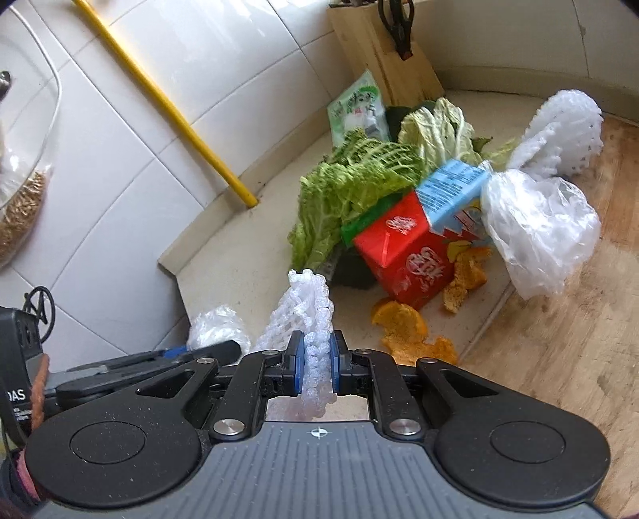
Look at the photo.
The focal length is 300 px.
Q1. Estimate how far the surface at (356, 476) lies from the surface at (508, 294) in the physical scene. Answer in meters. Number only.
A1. 0.19

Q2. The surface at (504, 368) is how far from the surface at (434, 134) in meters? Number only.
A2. 0.19

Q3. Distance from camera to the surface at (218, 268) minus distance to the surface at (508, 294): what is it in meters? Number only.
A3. 0.26

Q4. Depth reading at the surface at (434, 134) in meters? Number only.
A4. 0.22

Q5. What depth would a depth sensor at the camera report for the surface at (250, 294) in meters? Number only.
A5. 0.36

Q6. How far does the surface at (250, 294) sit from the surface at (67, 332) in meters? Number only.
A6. 0.43

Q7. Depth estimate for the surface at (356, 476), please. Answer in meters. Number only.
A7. 0.04

